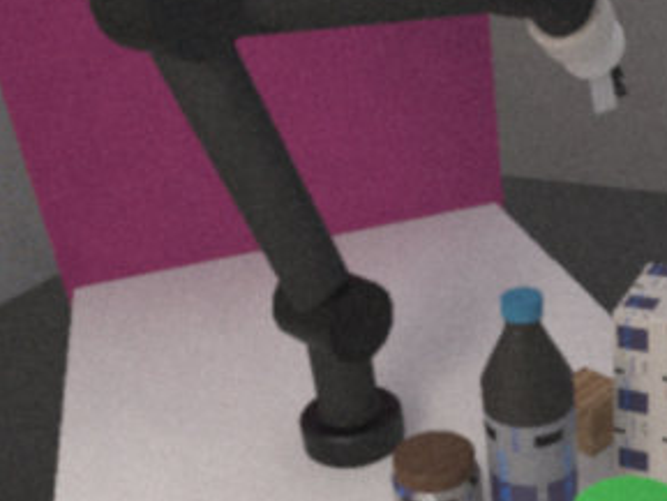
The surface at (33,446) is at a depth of 2.38 metres.
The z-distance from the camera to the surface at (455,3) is 0.75 metres.
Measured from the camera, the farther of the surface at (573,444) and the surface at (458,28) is the surface at (458,28).
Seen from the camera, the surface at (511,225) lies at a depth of 1.31 metres.
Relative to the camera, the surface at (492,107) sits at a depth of 1.33 metres.
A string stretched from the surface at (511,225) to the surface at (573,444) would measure 0.65 metres.
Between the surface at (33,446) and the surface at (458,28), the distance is 1.59 metres.
